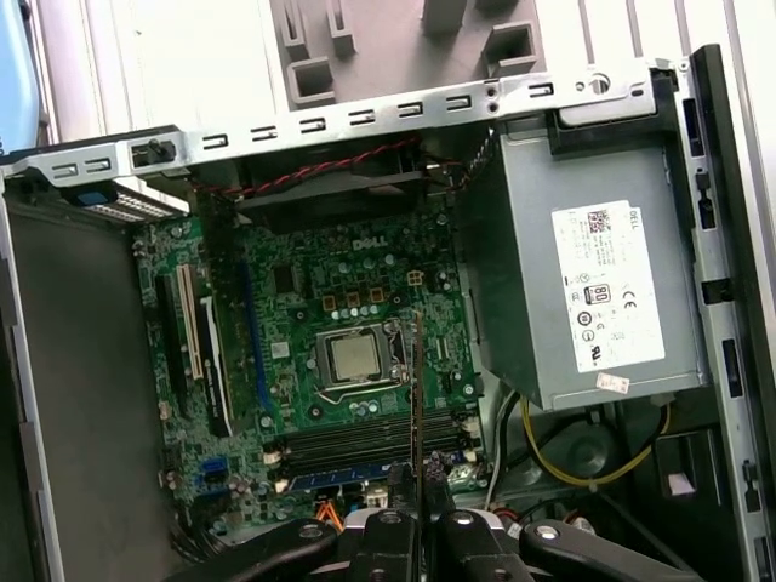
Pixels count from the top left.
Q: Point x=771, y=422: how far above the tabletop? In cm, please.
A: 16.4
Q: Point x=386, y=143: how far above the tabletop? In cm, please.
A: 15.6
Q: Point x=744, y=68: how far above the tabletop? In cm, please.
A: 0.0
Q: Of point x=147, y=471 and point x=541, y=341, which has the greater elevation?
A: point x=541, y=341
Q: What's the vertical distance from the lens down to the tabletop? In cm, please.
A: 37.8
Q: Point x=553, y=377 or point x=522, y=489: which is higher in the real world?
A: point x=553, y=377
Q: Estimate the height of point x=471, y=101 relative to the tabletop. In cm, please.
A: 16.5
